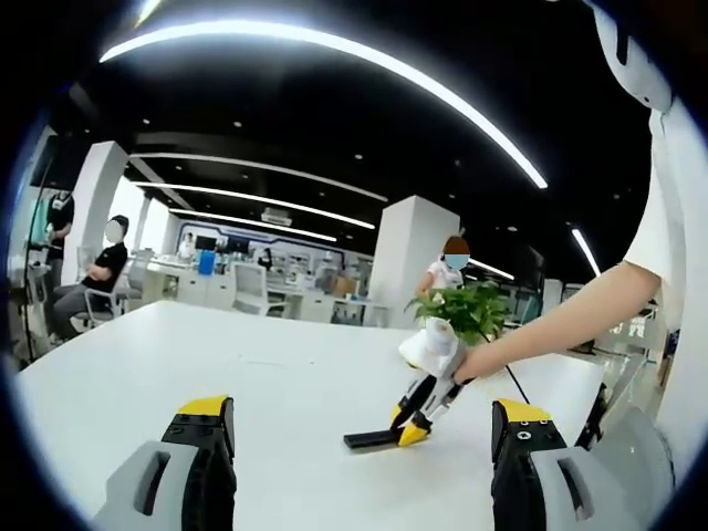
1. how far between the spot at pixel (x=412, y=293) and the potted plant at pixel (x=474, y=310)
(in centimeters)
Approximately 256.7cm.
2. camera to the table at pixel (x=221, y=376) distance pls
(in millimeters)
I'd say 399mm.
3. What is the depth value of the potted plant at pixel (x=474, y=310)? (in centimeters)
About 72.4cm from the camera.
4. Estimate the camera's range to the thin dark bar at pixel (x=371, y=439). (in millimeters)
I'd estimate 302mm.
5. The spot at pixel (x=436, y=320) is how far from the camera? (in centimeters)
Its depth is about 29.3cm.
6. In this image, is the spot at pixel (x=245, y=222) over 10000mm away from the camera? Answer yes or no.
No
